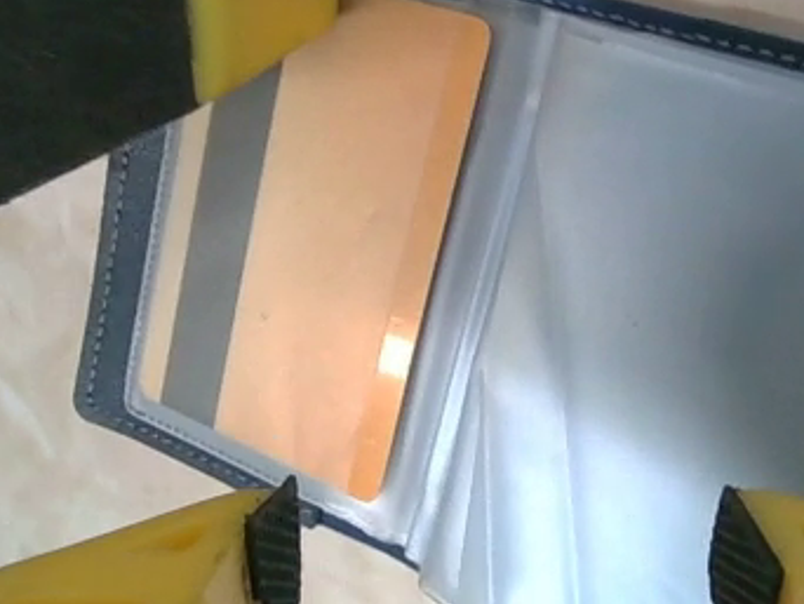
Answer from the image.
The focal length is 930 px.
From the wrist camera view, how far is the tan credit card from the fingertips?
~8.0 centimetres
